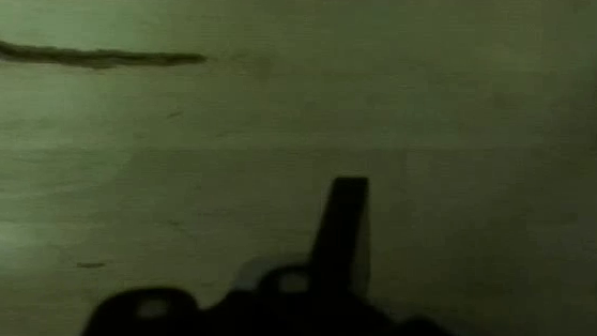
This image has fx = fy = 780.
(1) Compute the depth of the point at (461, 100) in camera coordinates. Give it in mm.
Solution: Depth: 226 millimetres.
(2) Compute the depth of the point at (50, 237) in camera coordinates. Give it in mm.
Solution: Depth: 262 millimetres.
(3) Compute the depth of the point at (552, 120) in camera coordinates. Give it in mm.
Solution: Depth: 223 millimetres.
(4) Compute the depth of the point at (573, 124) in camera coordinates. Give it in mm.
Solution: Depth: 222 millimetres.
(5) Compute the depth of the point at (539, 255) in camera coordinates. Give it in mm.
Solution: Depth: 235 millimetres.
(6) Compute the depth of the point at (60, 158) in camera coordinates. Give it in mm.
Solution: Depth: 255 millimetres.
